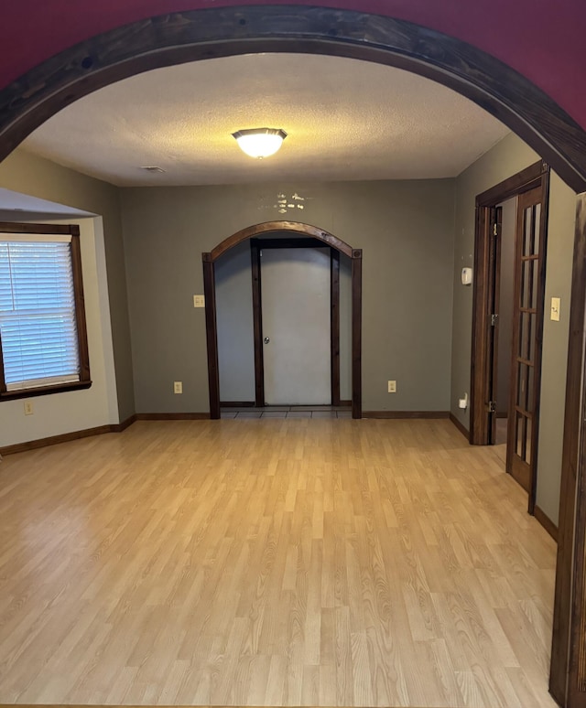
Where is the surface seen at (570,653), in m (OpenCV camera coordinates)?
(0.93, 1.00, 1.73)

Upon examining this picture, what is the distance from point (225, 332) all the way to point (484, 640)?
4548mm

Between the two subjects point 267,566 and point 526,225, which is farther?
point 526,225

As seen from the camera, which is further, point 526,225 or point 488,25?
point 526,225

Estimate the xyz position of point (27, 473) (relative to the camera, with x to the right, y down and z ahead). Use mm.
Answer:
(-2093, 944, 4098)

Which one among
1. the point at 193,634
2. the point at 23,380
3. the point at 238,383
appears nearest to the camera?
the point at 193,634

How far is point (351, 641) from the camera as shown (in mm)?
2135

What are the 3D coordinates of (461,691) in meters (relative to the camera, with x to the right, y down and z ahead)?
(0.60, 1.22, 1.87)

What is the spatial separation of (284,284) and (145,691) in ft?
15.0

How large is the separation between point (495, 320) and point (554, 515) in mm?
1820

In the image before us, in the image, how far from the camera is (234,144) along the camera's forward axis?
357 centimetres

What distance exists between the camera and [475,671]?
1961mm

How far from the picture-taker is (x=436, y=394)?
529 cm

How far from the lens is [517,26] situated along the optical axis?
143cm

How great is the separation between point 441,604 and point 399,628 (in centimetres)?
27

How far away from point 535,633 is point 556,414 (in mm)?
1137

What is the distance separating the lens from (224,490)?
371 centimetres

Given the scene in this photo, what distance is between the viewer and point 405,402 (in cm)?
534

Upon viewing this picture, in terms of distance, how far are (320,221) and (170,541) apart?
133 inches

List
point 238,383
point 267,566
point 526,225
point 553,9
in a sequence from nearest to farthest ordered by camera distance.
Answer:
point 553,9, point 267,566, point 526,225, point 238,383

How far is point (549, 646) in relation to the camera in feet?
6.82

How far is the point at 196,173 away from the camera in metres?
4.55
